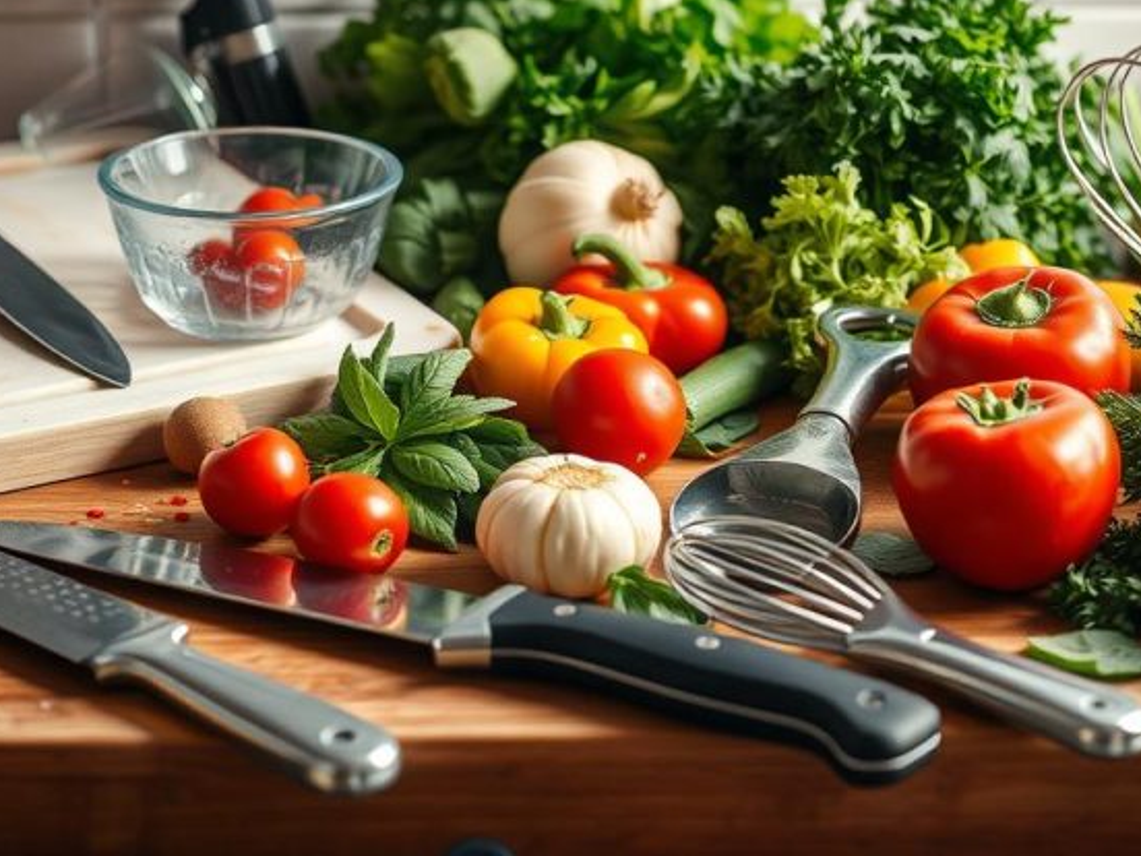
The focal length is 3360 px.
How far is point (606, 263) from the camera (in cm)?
150.5
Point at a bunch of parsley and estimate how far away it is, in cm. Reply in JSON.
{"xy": [922, 112], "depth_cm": 149.6}
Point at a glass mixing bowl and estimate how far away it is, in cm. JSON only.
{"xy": [251, 245], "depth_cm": 142.2}
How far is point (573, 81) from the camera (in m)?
1.583
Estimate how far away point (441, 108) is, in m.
1.618
